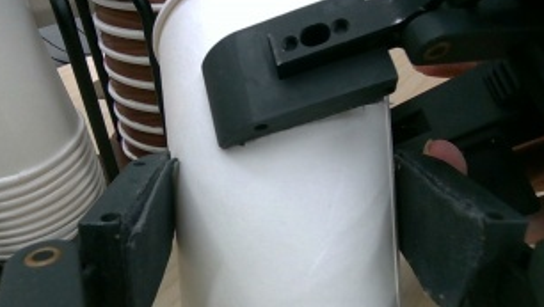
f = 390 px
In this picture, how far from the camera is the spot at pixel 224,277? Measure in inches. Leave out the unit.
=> 3.4
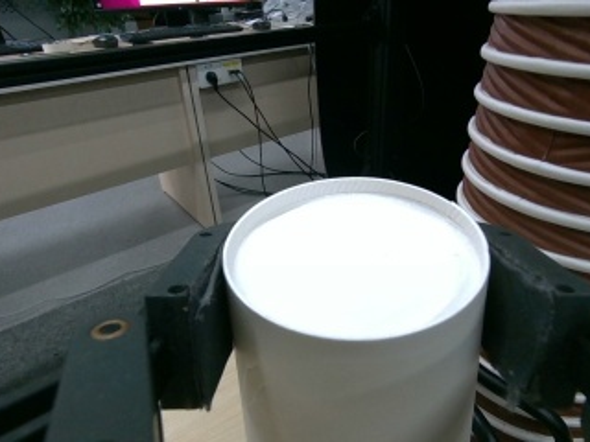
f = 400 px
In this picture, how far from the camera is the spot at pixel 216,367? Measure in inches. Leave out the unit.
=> 3.3
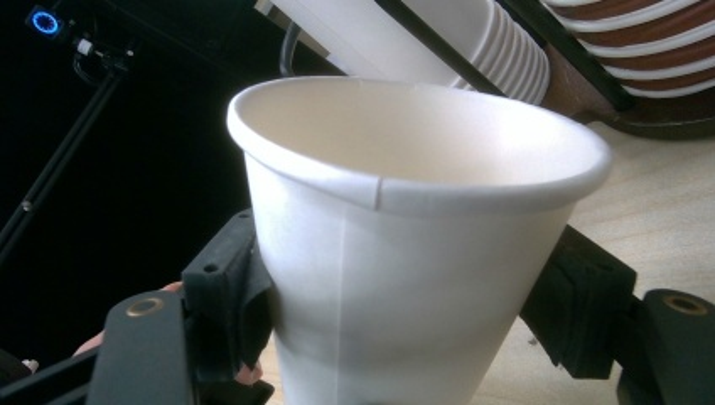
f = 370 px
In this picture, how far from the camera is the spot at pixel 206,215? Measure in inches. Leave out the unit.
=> 42.7
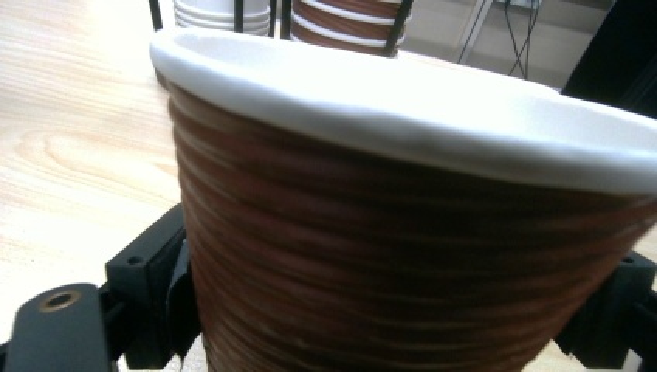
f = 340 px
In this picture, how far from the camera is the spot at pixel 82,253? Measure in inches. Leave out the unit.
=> 5.9
